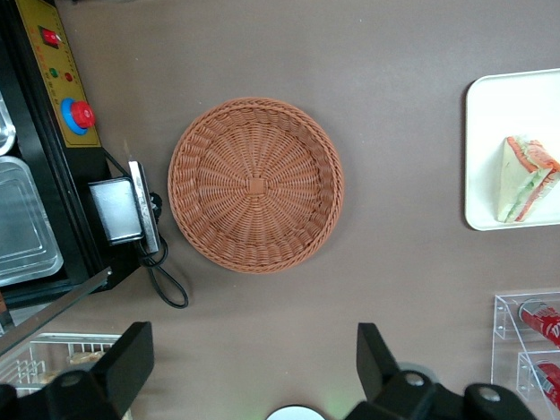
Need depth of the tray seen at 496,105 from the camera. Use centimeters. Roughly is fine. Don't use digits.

fifty-eight centimetres

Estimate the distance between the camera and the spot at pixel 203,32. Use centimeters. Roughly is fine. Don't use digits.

fifty-nine centimetres

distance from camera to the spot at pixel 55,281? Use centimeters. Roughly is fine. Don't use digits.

fifty-six centimetres

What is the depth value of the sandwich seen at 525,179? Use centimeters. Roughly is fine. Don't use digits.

fifty-three centimetres

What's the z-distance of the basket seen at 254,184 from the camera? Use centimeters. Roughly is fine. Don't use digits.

sixty-one centimetres

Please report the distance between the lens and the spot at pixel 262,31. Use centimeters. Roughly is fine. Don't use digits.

fifty-eight centimetres

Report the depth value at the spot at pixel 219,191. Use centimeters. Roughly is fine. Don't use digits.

sixty-two centimetres

